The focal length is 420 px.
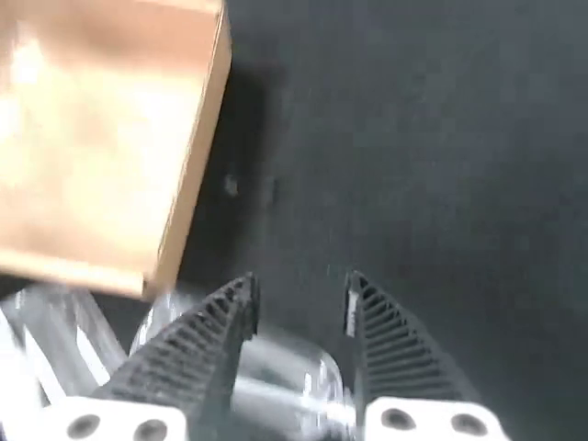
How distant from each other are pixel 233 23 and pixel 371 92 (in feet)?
0.294

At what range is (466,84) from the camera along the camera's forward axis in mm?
245

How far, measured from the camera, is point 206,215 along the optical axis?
22.5 centimetres

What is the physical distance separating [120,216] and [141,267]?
0.097 ft

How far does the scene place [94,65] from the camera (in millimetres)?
232

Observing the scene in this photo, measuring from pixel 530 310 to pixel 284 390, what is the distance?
13.9 centimetres

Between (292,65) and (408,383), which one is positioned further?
(292,65)

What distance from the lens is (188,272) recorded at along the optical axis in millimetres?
219

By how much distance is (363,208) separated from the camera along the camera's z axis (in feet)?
0.754

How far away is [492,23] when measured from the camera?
9.92 inches

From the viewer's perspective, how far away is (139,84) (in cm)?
23.1

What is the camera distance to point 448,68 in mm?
246

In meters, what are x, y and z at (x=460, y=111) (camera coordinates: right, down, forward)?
(0.100, -0.060, 0.242)

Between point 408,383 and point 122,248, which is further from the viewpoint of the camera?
point 122,248

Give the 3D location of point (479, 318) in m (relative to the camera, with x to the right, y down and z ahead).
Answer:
(0.102, 0.055, 0.224)

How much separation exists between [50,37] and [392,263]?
224 millimetres

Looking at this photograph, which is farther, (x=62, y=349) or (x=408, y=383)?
(x=62, y=349)

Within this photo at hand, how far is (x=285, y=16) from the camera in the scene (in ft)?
0.809

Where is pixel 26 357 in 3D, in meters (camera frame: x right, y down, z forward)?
(-0.130, 0.071, 0.207)

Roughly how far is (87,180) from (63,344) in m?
0.085

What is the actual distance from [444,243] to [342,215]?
58 millimetres
